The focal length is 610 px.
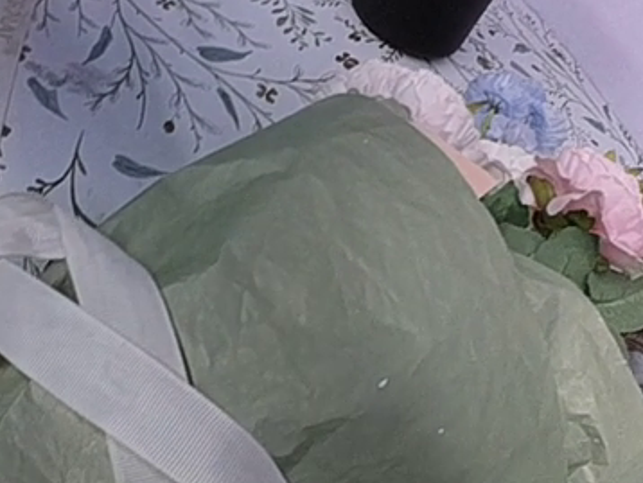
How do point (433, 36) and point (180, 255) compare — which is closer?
point (180, 255)

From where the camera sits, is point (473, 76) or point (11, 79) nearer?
point (11, 79)

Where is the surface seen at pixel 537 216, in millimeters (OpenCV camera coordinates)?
(102, -11, 275)

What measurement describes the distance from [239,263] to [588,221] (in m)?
0.160

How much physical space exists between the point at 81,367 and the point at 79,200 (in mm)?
126

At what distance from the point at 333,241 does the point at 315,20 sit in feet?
0.862

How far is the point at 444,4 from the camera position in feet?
1.276

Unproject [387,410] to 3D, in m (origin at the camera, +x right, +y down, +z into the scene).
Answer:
(0.018, 0.046, 0.162)

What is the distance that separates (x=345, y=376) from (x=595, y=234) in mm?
147

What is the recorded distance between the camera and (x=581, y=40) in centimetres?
57.6

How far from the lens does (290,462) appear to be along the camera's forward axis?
15.2 cm

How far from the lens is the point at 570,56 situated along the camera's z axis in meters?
0.586

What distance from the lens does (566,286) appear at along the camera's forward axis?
206 mm

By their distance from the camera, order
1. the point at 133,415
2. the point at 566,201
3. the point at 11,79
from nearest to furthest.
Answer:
1. the point at 133,415
2. the point at 566,201
3. the point at 11,79

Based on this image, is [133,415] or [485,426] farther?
[485,426]

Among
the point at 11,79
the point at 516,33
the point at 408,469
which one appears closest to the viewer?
the point at 408,469

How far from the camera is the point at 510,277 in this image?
197mm

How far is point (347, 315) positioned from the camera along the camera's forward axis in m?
0.173

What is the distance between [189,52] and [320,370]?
0.230 meters

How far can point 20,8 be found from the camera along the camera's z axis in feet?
0.948

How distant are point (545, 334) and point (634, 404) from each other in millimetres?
46

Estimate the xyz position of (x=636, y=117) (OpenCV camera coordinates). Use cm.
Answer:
(31.5, -11.9, 54.6)

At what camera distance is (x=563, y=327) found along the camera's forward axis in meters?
0.201
